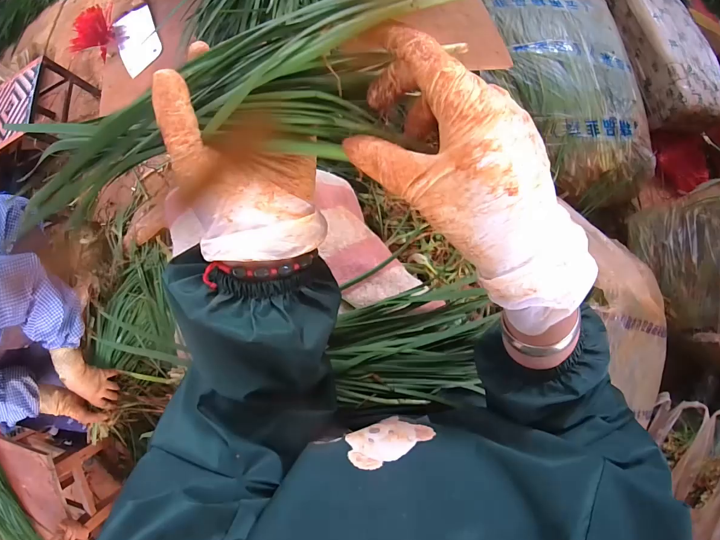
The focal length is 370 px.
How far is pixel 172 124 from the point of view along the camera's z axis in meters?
0.158

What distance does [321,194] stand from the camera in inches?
16.10

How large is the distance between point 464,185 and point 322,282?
0.110m

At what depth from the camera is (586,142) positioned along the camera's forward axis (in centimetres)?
65.9

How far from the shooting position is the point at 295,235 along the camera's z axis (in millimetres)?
197

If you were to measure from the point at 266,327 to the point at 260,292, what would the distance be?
2.1 centimetres

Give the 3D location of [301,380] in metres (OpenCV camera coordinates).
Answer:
(-0.037, 0.072, 0.231)

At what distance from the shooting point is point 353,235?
16.12 inches

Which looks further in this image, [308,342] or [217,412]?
[217,412]

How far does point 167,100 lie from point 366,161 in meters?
0.106

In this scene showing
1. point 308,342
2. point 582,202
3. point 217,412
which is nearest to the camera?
point 308,342

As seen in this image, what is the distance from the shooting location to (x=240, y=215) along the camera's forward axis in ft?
0.609

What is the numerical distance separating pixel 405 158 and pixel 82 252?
43.03 inches

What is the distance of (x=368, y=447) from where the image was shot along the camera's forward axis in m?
0.244

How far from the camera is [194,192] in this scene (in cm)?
17.6

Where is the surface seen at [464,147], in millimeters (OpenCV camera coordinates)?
(45, -52, 148)

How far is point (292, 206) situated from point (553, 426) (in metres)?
0.237

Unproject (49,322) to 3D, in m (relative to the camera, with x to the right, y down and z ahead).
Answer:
(-0.543, 0.091, 0.480)

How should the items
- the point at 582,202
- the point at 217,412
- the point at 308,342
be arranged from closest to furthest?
the point at 308,342 < the point at 217,412 < the point at 582,202

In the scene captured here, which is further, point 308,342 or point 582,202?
point 582,202

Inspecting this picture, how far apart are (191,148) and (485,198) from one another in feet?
0.470

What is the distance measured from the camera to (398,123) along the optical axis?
200 mm
